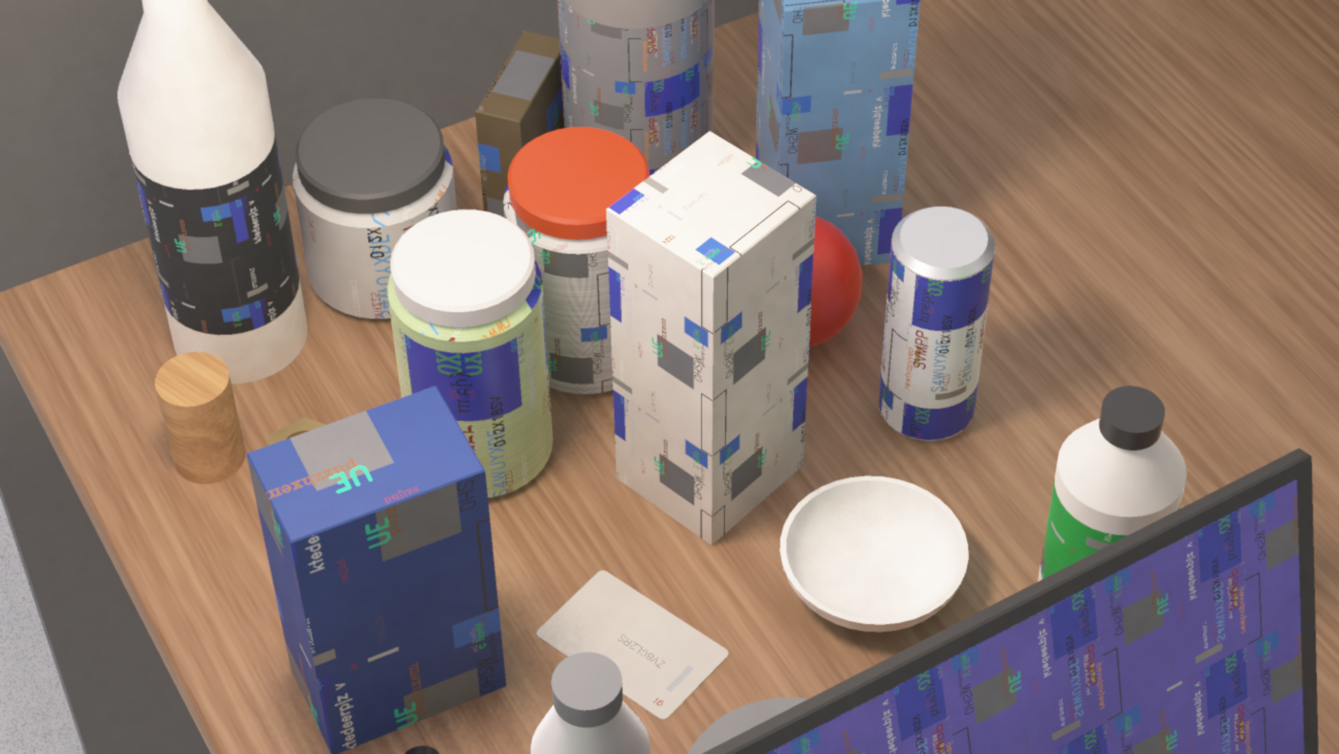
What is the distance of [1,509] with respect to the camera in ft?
7.587

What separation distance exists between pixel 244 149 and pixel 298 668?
268mm

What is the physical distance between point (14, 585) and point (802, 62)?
1189mm

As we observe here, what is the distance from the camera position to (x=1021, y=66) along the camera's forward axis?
1574 mm

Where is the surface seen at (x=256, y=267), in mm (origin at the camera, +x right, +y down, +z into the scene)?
(-222, -59, 1341)

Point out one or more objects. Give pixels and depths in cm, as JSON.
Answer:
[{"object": "box", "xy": [710, 333], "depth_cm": 119.8}, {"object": "jar", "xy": [366, 195], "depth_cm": 135.8}]

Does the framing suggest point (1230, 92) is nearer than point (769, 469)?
No

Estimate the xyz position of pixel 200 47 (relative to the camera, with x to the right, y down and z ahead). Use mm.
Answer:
(-234, -164, 1245)

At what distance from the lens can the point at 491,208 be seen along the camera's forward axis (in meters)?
1.476

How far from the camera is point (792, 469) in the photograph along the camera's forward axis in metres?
1.346

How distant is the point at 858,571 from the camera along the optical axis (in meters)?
1.301

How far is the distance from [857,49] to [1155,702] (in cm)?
41.5

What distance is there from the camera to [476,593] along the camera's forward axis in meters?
1.194

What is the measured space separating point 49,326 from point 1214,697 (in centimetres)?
70.0

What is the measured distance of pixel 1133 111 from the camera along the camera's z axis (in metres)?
1.545

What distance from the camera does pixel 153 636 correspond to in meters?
1.304

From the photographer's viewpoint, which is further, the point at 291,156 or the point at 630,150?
the point at 291,156
